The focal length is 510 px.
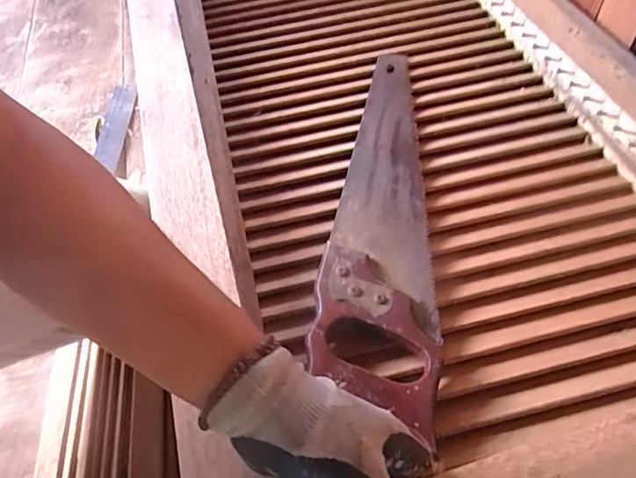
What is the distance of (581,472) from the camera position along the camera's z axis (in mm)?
299

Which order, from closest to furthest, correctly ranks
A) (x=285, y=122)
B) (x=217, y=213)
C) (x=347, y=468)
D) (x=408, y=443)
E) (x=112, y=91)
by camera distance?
(x=347, y=468)
(x=408, y=443)
(x=217, y=213)
(x=285, y=122)
(x=112, y=91)

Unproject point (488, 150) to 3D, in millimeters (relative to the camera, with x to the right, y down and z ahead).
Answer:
(185, -96, 549)

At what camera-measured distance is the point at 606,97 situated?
0.518m

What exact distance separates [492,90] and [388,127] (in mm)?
146

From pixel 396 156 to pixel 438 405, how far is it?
26.3 cm

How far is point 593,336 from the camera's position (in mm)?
415

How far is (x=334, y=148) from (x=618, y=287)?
307 mm

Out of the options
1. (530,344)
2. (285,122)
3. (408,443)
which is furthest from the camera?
(285,122)

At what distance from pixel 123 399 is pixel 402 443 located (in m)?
0.333

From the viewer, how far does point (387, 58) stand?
2.092 feet

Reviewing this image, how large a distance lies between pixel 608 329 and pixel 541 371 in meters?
0.071

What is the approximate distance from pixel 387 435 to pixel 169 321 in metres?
0.143

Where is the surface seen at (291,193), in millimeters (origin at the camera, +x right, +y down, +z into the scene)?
(-28, -47, 527)

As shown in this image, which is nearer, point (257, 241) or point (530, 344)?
point (530, 344)

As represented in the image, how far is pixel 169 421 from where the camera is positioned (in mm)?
497

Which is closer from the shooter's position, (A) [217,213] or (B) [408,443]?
(B) [408,443]

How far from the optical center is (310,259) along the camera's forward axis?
1.574 ft

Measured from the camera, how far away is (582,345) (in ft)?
1.347

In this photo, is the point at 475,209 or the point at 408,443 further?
the point at 475,209

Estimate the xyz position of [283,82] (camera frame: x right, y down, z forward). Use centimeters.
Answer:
(-4.4, -19.7, 63.7)

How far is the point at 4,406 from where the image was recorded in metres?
0.585

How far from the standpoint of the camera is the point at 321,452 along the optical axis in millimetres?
267
